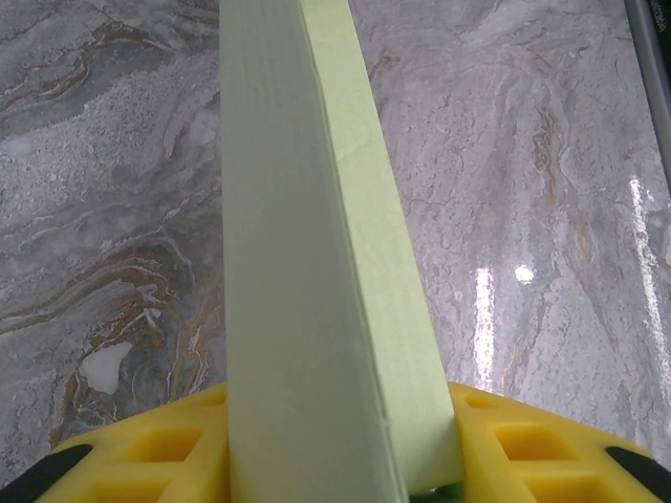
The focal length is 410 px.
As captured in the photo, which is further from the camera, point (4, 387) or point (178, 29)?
point (178, 29)

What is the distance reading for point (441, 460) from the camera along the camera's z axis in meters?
0.067

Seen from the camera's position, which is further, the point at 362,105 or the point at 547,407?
the point at 547,407

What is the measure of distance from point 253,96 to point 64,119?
0.181 metres

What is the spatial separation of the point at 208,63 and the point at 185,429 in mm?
238

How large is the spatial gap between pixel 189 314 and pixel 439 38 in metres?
0.248

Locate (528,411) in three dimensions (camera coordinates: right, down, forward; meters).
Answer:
(0.034, 0.029, 0.074)

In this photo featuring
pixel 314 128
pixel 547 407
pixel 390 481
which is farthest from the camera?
pixel 547 407

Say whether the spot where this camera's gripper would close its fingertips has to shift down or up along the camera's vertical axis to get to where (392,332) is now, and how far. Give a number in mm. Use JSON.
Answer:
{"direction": "up", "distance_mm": 21}

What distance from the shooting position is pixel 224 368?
180 millimetres

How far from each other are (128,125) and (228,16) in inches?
5.51

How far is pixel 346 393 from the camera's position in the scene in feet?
0.215

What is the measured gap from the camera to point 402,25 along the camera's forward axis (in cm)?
28.7

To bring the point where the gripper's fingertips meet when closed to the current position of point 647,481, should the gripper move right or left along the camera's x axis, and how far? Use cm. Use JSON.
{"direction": "right", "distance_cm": 4.0}

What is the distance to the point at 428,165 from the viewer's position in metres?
0.240

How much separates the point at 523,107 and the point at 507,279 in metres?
0.127

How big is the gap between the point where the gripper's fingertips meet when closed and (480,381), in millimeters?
121

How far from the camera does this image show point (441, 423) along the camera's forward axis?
0.070 metres

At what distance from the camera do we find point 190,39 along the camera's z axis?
256 mm

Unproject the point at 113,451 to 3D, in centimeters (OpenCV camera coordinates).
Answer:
(-3.6, 3.1, 6.4)

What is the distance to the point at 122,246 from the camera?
19.6 cm

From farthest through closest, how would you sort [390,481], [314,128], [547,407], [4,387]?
1. [547,407]
2. [4,387]
3. [314,128]
4. [390,481]

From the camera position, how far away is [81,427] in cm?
16.3

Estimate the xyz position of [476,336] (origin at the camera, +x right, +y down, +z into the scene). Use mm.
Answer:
(67, 42, 201)

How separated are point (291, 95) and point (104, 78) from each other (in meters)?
0.199

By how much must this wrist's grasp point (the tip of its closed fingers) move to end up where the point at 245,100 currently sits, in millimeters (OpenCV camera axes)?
(-24, -71, 5)

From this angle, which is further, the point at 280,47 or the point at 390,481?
the point at 280,47
